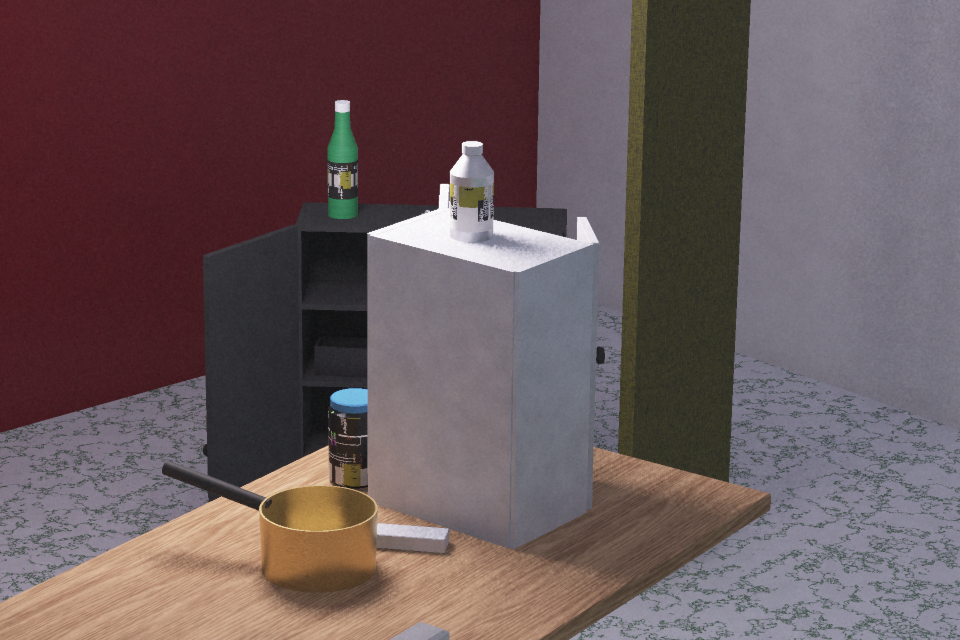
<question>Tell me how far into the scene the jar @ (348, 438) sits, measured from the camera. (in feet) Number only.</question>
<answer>13.5</answer>
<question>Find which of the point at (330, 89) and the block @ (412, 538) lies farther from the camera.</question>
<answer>point at (330, 89)</answer>
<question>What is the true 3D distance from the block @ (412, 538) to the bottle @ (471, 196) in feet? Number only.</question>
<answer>1.7</answer>
